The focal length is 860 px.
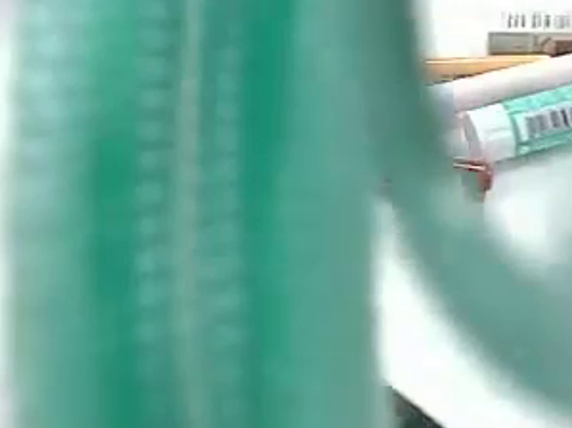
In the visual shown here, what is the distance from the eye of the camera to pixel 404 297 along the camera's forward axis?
27.8cm

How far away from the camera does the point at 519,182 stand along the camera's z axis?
0.29 meters

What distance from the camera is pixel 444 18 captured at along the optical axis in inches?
13.77

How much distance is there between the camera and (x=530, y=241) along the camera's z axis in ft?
0.91

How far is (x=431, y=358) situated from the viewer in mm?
268

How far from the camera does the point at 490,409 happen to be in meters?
0.25

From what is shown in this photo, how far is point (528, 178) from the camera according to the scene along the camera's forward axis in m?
0.29
